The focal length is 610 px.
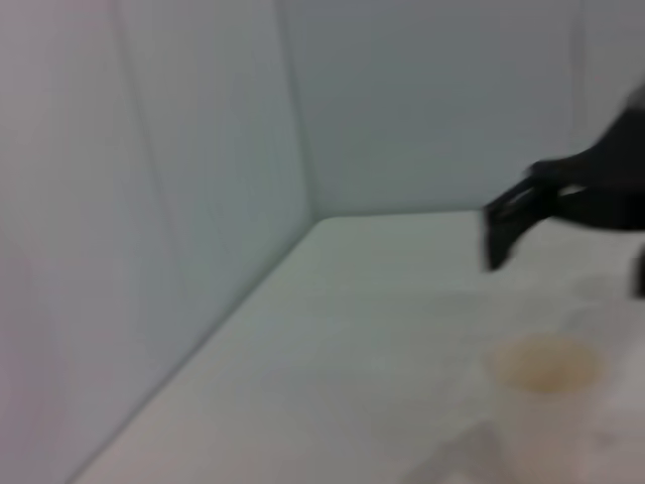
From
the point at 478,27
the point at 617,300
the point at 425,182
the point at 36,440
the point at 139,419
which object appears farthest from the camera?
the point at 425,182

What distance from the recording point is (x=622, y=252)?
710mm

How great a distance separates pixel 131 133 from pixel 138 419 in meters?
0.256

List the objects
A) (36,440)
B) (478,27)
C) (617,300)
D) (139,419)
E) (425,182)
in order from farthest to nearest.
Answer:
(425,182) > (478,27) > (617,300) > (139,419) > (36,440)

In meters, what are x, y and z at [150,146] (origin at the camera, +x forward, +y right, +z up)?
(0.588, -0.158, 0.093)

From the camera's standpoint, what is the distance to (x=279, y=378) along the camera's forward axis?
1.874 ft

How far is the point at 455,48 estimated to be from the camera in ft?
2.688

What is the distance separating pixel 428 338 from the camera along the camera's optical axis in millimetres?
599

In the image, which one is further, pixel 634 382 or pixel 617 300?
pixel 617 300

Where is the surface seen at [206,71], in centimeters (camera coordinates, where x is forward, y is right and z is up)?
(68.3, -12.2, 19.2)

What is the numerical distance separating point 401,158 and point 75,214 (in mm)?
528

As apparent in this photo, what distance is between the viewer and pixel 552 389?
42.9 cm

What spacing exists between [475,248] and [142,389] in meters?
0.439

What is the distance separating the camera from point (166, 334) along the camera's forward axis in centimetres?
60.6

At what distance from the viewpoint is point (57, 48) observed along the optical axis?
48.1 centimetres

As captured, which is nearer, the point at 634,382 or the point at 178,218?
the point at 634,382

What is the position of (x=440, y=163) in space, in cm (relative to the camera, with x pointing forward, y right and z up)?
(88.9, 18.1, 11.7)

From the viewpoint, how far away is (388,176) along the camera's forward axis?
0.921 m

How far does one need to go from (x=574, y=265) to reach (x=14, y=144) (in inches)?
22.56

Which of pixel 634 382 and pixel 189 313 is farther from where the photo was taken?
pixel 189 313

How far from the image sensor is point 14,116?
44.1cm

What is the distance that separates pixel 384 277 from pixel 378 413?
0.261 m

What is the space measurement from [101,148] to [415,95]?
0.481 m
